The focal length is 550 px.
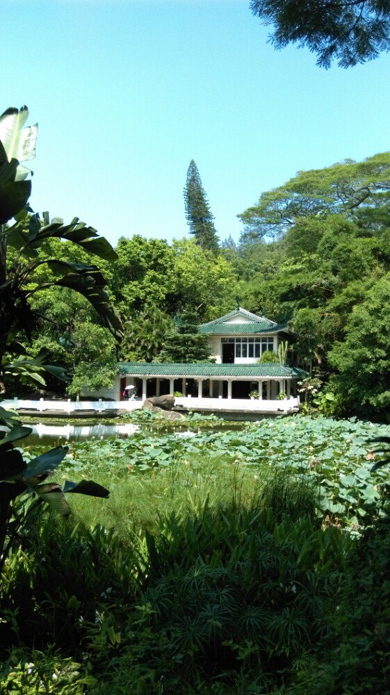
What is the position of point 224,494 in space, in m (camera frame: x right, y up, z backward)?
(0.21, -1.06, -3.96)

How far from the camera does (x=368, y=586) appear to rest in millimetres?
2000

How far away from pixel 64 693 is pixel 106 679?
7.8 inches

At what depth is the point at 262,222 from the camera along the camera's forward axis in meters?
30.8

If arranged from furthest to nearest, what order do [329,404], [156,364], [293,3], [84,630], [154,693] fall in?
[156,364]
[329,404]
[293,3]
[84,630]
[154,693]

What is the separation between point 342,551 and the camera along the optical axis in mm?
2889

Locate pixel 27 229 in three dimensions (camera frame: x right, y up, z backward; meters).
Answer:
(-0.97, 0.68, -3.19)

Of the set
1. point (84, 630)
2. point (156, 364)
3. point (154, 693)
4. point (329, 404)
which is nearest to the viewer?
point (154, 693)

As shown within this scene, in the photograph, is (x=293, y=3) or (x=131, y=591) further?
(x=293, y=3)

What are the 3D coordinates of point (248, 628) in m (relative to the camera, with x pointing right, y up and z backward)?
(0.23, -1.20, -2.36)

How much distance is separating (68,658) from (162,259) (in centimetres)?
2752

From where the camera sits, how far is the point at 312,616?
96.3 inches

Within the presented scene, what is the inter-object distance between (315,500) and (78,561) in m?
1.79

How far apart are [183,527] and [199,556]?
487 millimetres

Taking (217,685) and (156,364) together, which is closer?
(217,685)

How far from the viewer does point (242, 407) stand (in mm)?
24016

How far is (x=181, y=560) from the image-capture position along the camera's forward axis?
110 inches

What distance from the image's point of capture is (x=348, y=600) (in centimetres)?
209

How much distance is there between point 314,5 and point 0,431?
11.0 ft

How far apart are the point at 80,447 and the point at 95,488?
4.65 metres

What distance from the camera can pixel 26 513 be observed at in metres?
2.95

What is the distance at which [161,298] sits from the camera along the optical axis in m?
28.9

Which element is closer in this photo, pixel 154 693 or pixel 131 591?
pixel 154 693
